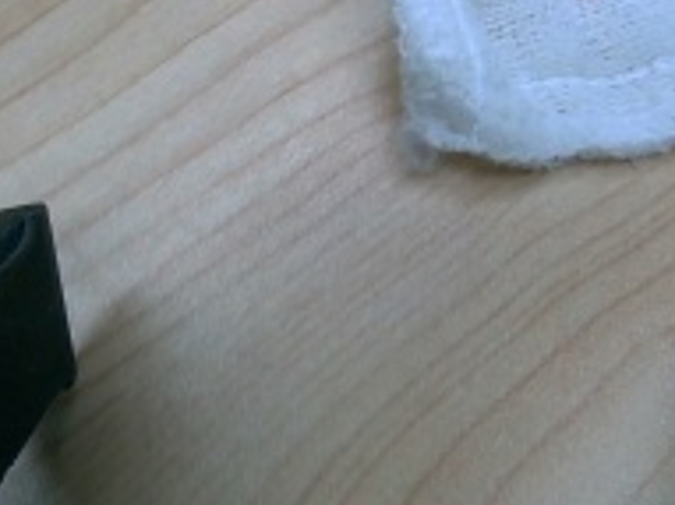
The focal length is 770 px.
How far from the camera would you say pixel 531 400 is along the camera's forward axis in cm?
9.2

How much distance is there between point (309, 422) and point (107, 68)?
60 mm

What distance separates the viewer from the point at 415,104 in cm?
10.8

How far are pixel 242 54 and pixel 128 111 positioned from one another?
0.060 feet

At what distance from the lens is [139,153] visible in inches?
4.33

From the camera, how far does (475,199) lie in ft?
0.339

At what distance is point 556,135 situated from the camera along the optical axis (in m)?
0.105

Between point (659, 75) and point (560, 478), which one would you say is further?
point (659, 75)

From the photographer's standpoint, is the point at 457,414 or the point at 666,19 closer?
the point at 457,414

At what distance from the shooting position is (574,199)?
0.335 feet

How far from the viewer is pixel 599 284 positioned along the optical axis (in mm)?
97

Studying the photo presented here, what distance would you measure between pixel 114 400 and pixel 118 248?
2.1 centimetres

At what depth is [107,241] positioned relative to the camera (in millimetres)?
107

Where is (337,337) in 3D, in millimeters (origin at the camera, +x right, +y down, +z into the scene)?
(0, 11, 97)

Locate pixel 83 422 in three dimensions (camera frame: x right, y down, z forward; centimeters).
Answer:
(-3.2, 2.1, 9.9)

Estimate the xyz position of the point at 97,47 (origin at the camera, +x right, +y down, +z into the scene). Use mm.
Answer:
(-36, -31, 117)

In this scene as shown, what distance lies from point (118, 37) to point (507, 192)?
62mm

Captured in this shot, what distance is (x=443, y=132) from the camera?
10.8cm
